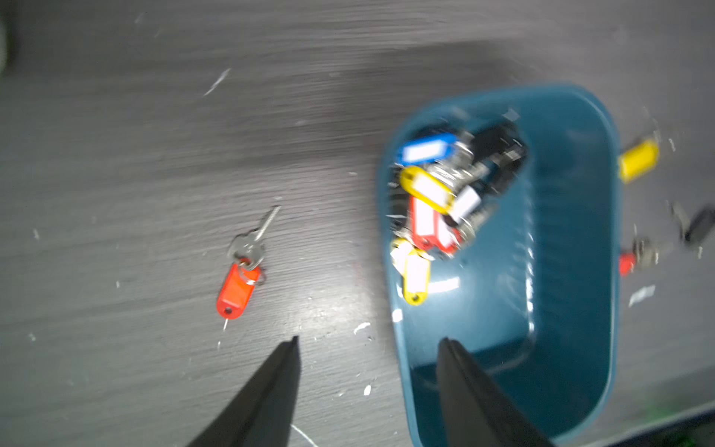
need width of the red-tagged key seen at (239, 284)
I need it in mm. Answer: approx. 22 mm
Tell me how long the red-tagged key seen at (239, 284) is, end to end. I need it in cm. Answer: approx. 4.1 cm
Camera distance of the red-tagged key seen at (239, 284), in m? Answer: approx. 0.197 m
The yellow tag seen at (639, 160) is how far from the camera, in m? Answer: approx. 0.238 m
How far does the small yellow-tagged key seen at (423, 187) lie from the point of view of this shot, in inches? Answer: approx. 7.7 in
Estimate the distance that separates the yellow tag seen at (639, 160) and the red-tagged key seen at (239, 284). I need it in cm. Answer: approx. 37.8 cm
